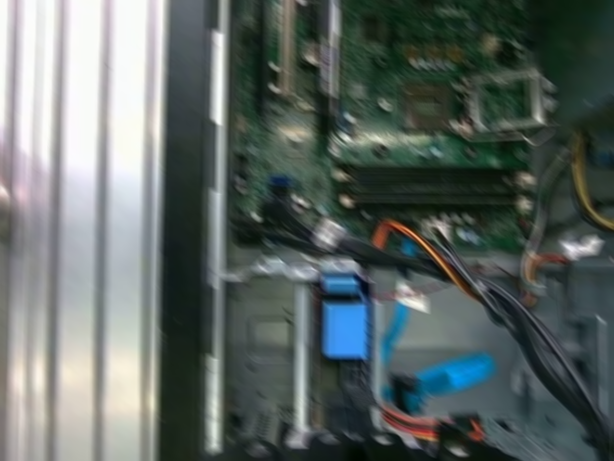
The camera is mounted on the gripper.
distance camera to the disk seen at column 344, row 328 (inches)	8
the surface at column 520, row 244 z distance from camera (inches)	14
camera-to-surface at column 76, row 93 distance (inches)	15
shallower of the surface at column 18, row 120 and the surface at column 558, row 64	surface at column 558, row 64
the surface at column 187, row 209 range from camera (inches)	8
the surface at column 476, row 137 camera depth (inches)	14
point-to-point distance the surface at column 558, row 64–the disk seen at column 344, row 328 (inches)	11
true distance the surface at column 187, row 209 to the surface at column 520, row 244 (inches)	11
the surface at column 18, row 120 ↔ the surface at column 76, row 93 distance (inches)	2
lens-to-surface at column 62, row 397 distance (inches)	14
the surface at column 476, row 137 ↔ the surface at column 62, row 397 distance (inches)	16
